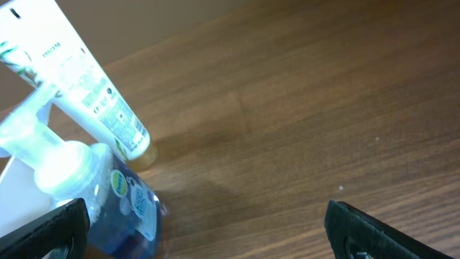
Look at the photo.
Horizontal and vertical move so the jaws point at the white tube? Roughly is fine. 155 mm to the left / 53 mm up
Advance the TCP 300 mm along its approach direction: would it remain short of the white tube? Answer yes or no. no
